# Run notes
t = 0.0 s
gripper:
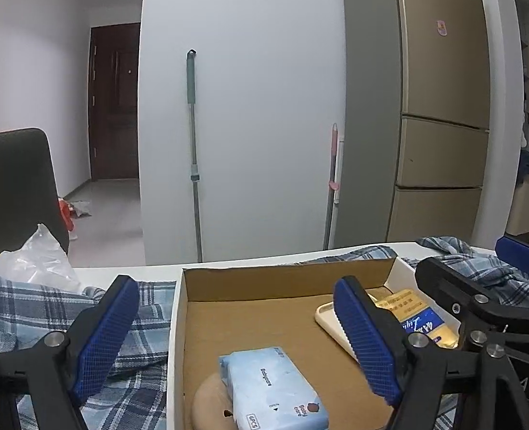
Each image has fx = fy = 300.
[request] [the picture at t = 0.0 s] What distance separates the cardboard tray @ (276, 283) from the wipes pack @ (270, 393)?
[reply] 15.8 centimeters
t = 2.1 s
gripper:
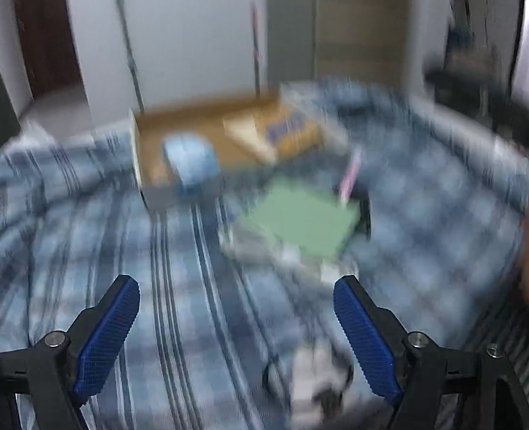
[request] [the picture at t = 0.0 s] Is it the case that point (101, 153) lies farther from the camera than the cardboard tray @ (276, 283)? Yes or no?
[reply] yes
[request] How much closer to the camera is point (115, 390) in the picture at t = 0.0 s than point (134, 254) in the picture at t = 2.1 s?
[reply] 8.0 centimeters
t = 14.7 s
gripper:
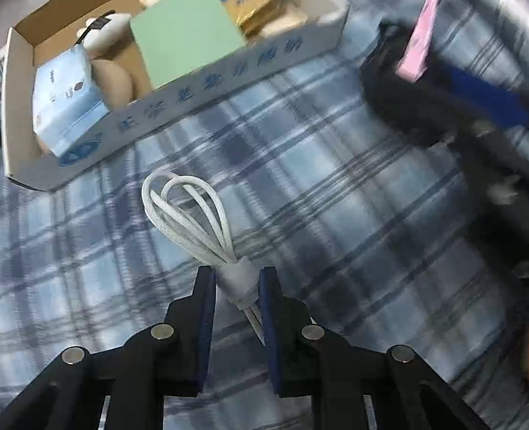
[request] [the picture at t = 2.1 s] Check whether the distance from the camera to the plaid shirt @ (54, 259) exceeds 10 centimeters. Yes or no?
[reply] yes
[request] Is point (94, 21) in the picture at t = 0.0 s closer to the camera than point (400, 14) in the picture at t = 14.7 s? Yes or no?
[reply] no
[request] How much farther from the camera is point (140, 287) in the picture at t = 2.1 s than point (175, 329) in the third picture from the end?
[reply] 3.6 centimeters
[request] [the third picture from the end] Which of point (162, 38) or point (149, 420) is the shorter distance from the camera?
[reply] point (149, 420)
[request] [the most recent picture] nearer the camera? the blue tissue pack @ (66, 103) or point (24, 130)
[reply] the blue tissue pack @ (66, 103)
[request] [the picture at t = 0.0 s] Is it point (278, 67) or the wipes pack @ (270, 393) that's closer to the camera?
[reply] the wipes pack @ (270, 393)
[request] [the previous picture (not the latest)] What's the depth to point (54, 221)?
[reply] 26.3 centimeters
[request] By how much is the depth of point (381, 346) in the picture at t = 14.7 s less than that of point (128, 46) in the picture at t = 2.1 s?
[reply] 95.2 centimeters
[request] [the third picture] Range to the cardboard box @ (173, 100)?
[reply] 15.6 centimeters
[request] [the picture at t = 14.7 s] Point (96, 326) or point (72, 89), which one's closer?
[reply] point (72, 89)
